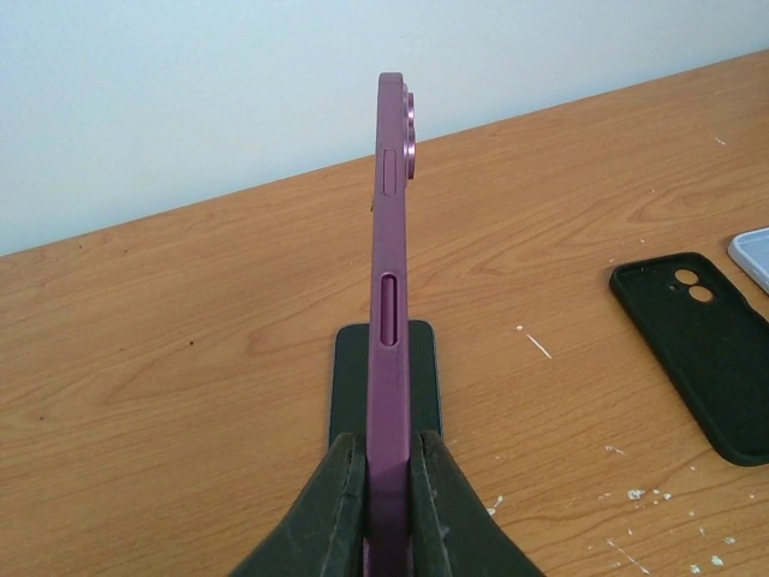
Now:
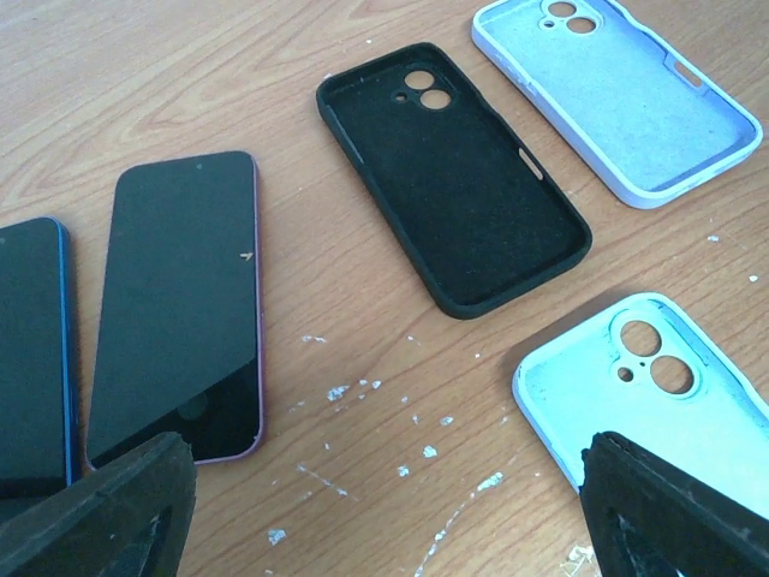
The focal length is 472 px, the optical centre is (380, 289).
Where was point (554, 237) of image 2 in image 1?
out of view
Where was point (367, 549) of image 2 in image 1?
out of view
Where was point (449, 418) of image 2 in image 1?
[732, 539]
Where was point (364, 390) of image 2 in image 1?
[657, 498]
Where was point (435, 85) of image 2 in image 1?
[699, 283]
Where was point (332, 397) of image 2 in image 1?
[631, 496]
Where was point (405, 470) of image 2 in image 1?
[696, 569]
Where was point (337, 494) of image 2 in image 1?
[640, 571]
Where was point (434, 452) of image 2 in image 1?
[720, 562]
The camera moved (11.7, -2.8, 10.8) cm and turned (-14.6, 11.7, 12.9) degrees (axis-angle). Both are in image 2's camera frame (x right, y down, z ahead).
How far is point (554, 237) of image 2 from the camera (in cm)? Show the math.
Match in image 1: out of view, so can't triangulate
Estimated depth ≈ 21.1 cm
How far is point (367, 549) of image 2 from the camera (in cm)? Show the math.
Match in image 1: out of view, so can't triangulate
Estimated depth ≈ 16.8 cm
